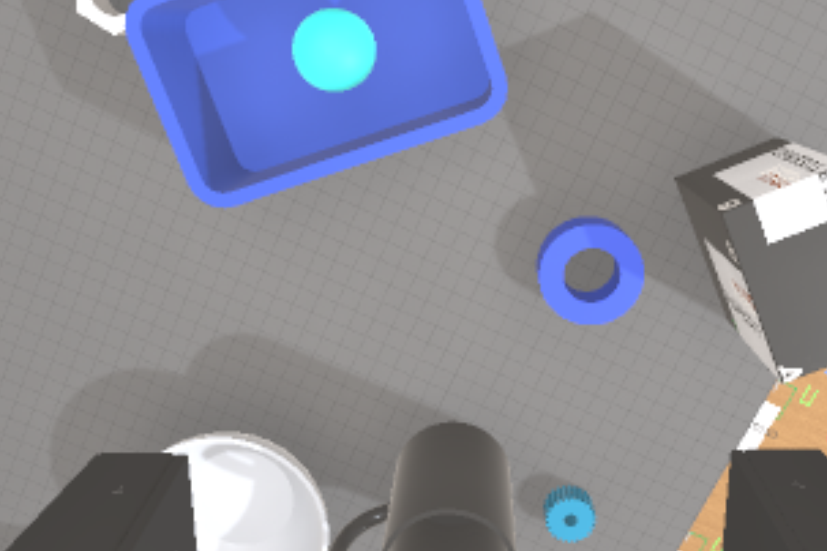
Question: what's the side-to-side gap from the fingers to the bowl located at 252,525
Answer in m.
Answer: 0.130 left

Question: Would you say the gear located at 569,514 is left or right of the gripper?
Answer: right

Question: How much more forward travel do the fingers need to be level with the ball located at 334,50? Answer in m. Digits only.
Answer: 0.313

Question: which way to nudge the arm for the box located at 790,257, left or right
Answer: right

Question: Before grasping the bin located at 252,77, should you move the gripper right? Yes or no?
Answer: No.

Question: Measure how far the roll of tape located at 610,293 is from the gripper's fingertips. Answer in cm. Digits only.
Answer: 36.0

